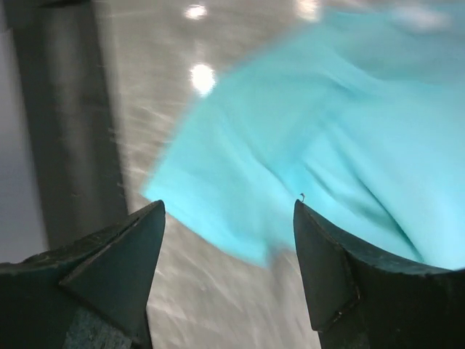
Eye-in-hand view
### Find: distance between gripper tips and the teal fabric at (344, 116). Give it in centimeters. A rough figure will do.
20 cm

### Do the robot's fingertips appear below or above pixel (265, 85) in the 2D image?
below

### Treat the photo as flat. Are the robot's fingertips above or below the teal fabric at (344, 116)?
below

